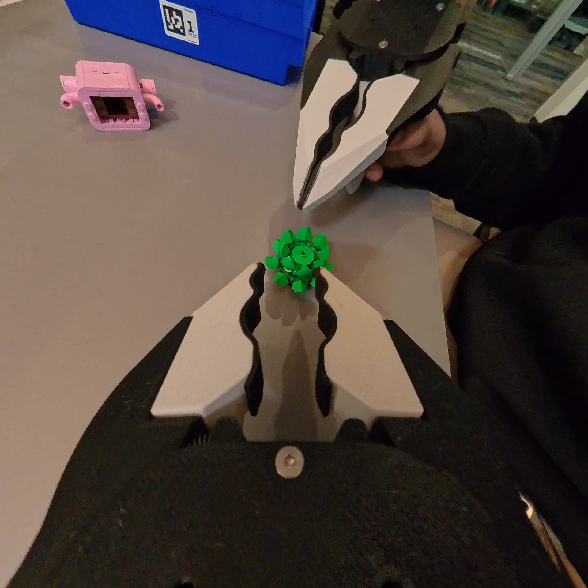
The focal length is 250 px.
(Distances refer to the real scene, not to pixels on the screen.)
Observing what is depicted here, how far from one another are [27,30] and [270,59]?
0.892 feet

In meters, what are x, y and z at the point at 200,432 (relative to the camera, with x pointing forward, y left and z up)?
(0.062, 0.024, -0.035)

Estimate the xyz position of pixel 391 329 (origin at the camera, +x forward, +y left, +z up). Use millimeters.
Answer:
(90, -36, -13)

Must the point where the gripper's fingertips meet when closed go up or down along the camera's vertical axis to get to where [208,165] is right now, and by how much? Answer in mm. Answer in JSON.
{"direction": "up", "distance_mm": 109}

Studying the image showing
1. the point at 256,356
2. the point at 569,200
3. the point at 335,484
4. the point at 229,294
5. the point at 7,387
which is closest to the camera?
the point at 335,484

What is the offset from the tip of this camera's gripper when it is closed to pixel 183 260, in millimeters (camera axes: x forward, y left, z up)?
(33, 83, 11)

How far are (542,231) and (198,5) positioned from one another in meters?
0.42

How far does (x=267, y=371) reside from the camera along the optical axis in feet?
0.53

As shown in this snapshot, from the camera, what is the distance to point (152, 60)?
0.30m

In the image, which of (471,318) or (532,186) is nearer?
(471,318)

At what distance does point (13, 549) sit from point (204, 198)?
0.746 feet

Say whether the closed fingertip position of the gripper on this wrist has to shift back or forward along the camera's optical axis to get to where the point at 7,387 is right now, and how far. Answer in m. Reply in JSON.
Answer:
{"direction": "back", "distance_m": 0.022}

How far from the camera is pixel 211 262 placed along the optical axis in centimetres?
18.9

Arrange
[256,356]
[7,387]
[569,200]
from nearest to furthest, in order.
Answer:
[256,356] < [7,387] < [569,200]

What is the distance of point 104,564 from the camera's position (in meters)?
0.04

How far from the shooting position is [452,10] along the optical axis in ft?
0.49

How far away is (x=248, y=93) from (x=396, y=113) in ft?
0.81

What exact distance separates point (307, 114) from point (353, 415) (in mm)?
171

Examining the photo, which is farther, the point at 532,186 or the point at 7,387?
the point at 532,186

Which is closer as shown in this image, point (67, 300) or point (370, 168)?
point (67, 300)

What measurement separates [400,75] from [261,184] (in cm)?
13.4

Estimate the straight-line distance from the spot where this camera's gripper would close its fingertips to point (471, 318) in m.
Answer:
0.16

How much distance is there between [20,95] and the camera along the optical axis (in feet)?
0.75

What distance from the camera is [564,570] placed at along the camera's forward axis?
0.541 ft

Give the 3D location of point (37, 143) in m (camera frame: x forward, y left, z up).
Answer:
(0.208, 0.216, 0.127)

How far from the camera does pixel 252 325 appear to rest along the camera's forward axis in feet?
0.32

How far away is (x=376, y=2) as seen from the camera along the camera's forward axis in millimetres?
162
